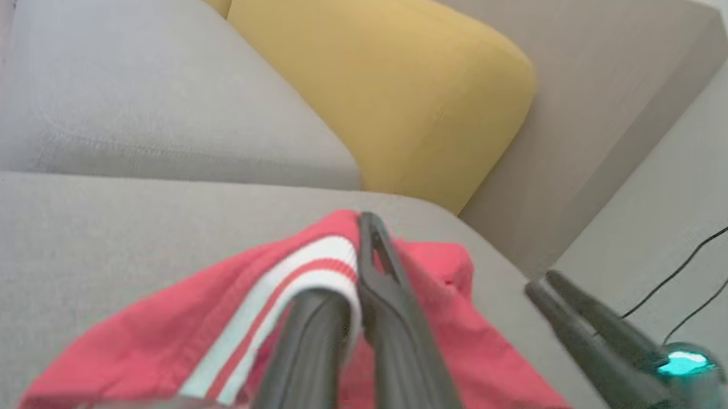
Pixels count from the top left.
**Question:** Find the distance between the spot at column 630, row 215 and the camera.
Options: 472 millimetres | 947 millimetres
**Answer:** 947 millimetres

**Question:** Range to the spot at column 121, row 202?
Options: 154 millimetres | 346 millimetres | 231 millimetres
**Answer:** 346 millimetres

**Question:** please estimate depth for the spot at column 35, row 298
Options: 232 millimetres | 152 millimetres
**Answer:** 232 millimetres

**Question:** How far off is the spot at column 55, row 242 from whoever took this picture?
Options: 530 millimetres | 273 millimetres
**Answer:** 273 millimetres

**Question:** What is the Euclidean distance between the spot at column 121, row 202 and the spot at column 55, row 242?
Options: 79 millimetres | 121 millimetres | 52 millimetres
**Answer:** 79 millimetres

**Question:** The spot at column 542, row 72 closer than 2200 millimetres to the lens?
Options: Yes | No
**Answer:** Yes

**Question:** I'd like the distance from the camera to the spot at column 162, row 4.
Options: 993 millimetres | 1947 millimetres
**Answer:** 993 millimetres

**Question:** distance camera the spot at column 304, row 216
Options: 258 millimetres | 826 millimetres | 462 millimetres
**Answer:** 462 millimetres

